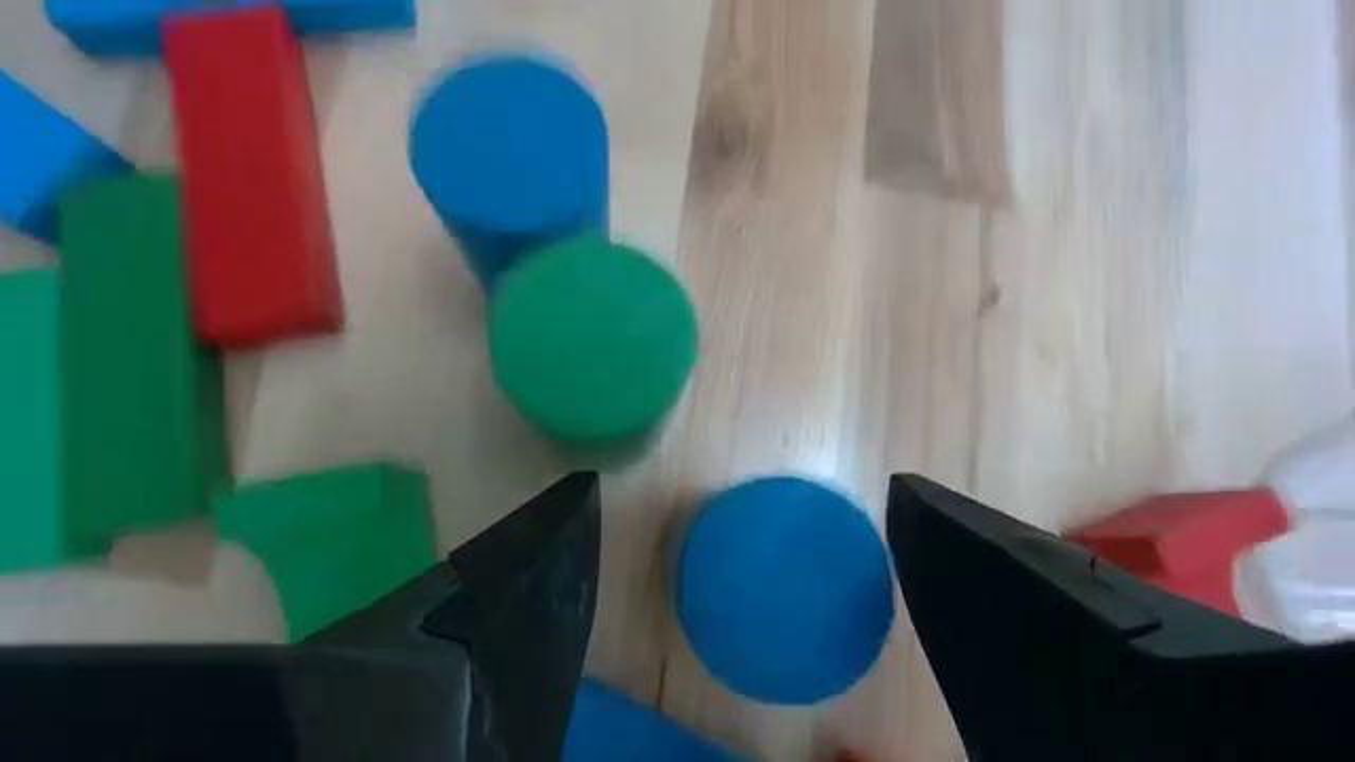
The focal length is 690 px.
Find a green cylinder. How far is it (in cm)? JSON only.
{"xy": [595, 341], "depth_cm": 9.9}
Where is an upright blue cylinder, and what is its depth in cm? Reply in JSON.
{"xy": [788, 589], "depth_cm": 9.2}
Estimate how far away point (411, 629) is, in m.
0.060
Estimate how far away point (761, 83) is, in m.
0.174
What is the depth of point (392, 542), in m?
0.132
